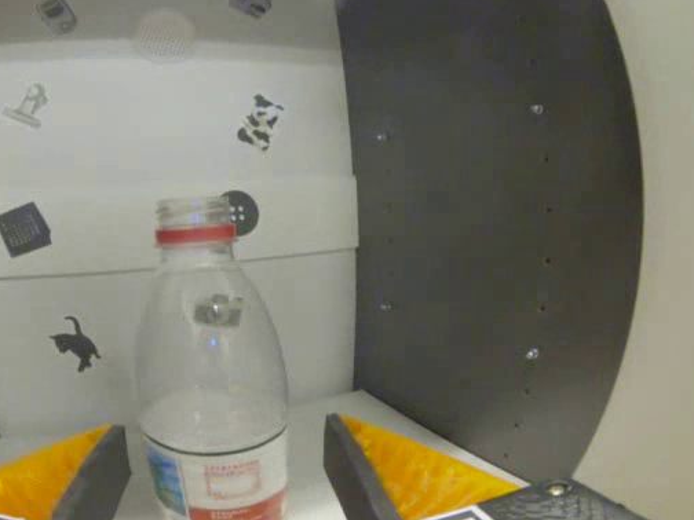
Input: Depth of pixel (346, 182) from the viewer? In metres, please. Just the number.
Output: 0.418
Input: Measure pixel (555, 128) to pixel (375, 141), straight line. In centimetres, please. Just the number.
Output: 19.1
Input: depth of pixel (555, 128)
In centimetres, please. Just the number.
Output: 22.8
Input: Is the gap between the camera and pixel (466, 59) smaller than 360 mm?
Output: yep
